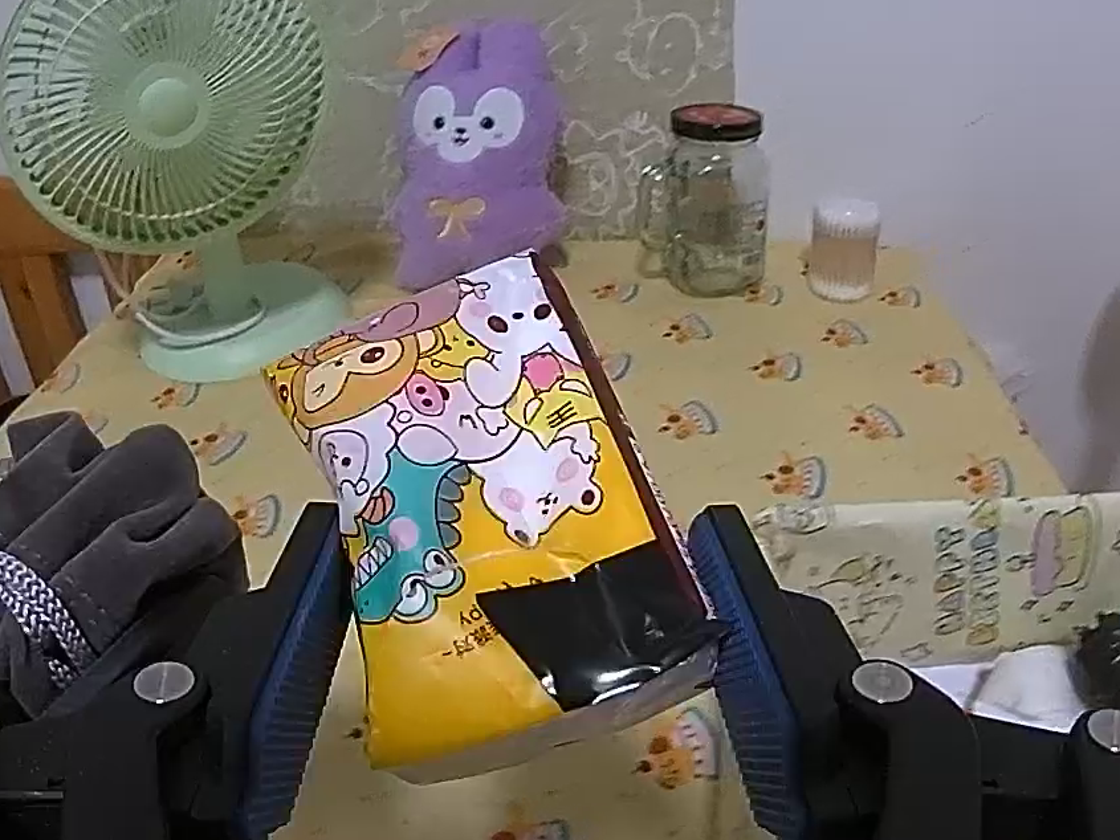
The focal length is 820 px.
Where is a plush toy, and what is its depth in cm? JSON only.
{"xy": [479, 102], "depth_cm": 63.0}
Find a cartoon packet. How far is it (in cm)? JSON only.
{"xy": [524, 587], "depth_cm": 9.8}
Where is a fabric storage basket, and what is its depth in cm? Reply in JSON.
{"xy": [928, 580], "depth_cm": 26.6}
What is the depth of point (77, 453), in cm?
12.9
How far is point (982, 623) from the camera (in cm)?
27.2
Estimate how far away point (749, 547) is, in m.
0.10
